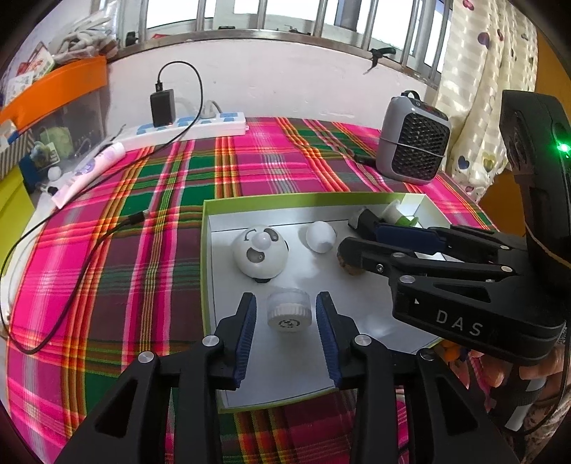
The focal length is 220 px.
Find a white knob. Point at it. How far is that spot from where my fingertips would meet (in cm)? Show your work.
Where the fingertips would meet: pixel (285, 299), depth ≈ 13.1 cm
White knob: pixel (320, 236), depth ≈ 17.2 cm
Forward = object depth − fingertip depth = 17.2 − 13.1 = 4.1 cm
Right of the fingertips ≈ 2.8 cm
Down from the fingertips ≈ -3.9 cm
Total distance = √(forward² + right² + down²) = √(4.1² + 2.8² + (-3.9)²) = 6.3 cm
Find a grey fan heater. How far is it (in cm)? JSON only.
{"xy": [412, 144], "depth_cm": 25.1}
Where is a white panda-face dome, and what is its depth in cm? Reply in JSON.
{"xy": [259, 250], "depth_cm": 15.4}
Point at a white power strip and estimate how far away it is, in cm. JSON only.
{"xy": [208, 128], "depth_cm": 32.3}
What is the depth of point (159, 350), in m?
0.12
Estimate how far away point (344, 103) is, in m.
0.49
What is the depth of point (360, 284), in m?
0.17
